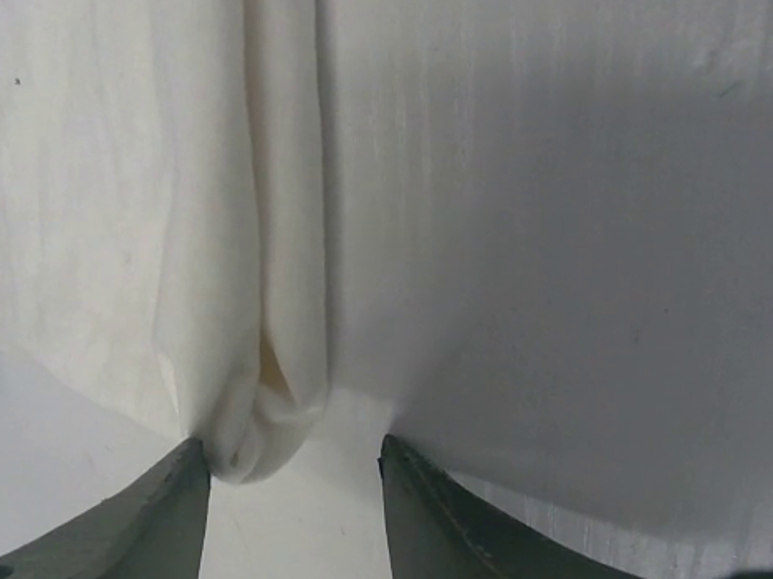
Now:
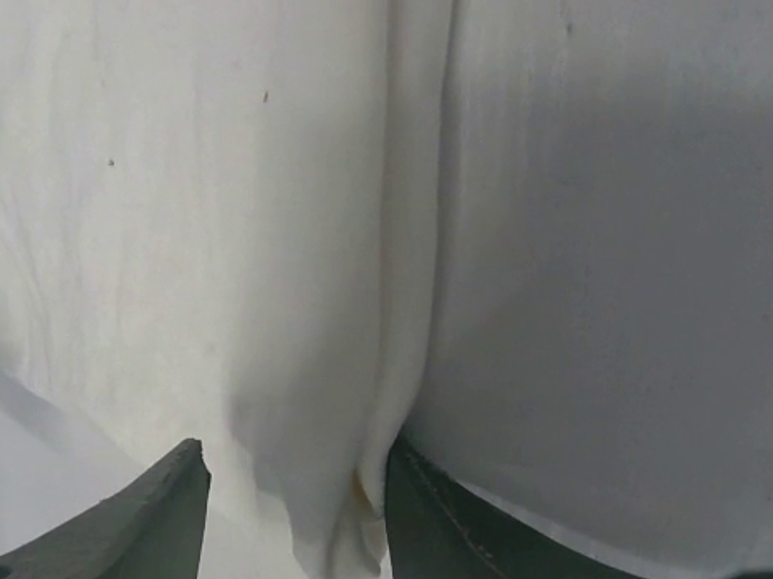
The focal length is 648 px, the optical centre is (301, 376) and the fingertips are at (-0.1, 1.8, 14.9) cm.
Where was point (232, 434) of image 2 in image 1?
[153, 342]
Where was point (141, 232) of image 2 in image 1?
[53, 149]
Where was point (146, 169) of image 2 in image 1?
[51, 81]
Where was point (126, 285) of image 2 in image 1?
[43, 206]
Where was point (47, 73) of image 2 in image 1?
out of view
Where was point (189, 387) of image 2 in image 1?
[111, 301]
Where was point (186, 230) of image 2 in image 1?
[92, 140]
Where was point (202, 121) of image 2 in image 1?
[97, 25]
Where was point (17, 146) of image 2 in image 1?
out of view
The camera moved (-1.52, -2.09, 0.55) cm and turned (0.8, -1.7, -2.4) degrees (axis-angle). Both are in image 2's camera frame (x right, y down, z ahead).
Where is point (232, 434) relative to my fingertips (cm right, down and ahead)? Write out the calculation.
Same point in image 1: (153, 342)
Lens distortion: small
Corrected for the turn = (153, 342) rotated by (-0.8, 1.7, 2.4) degrees = (175, 346)
Shift in y = 346 - 434 = -88 px
Pixels from centre = 346 - 376 = -30 px
Depth = (focal length · move down - pixels from centre · move ahead) / shift = (648 · (-2.09) - (-30) · 0.55) / (-88) = (-1354.32 - (-16.5)) / (-88) = -1337.82 / (-88) = 15.2 cm
Right of the camera = (x - centre x) · depth / focal length = (232 - 301) · 15.2 / 648 = -1.6 cm
Down from the camera = (y - centre y) · depth / focal length = (434 - 376) · 15.2 / 648 = 1.4 cm
From the fingertips = (right, down, depth) - fingertips = (-1.6, 1.4, 15.2) - (-0.1, 1.8, 14.9) = (-1.5, -0.4, 0.3) cm
If I closed now, would that point be between the fingertips? yes
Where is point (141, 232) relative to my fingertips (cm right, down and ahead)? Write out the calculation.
Same point in image 1: (53, 149)
Lens distortion: small
Corrected for the turn = (53, 149) rotated by (-0.8, 1.7, 2.4) degrees = (85, 152)
Shift in y = 152 - 232 = -80 px
Pixels from centre = 152 - 376 = -224 px
Depth = (focal length · move down - pixels from centre · move ahead) / shift = (648 · (-2.09) - (-224) · 0.55) / (-80) = (-1354.32 - (-123.2)) / (-80) = -1231.12 / (-80) = 15.4 cm
Right of the camera = (x - centre x) · depth / focal length = (141 - 301) · 15.4 / 648 = -3.8 cm
Down from the camera = (y - centre y) · depth / focal length = (232 - 376) · 15.4 / 648 = -3.4 cm
From the fingertips = (right, down, depth) - fingertips = (-3.8, -3.4, 15.4) - (-0.1, 1.8, 14.9) = (-3.7, -5.2, 0.5) cm
If I closed now, would that point be between the fingertips? no
